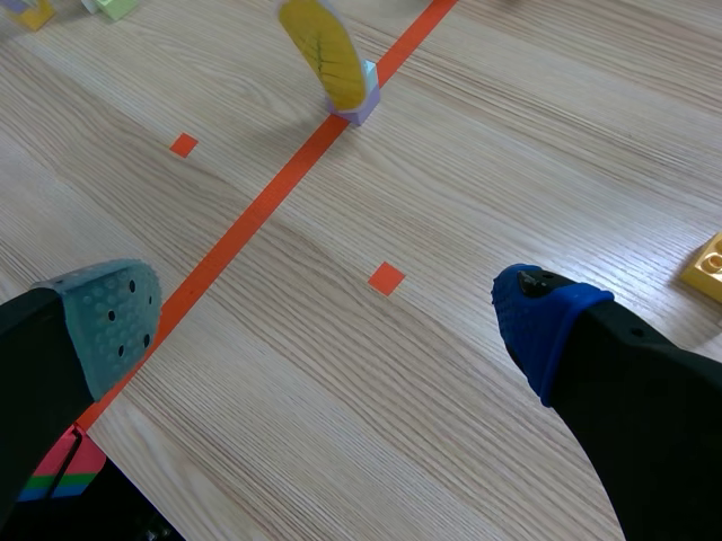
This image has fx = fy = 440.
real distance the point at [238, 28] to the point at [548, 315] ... 448mm
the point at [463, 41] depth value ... 385mm
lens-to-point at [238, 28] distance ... 428mm
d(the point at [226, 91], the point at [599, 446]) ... 411mm
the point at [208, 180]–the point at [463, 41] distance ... 252mm
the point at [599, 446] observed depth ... 81mm
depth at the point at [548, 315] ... 90mm
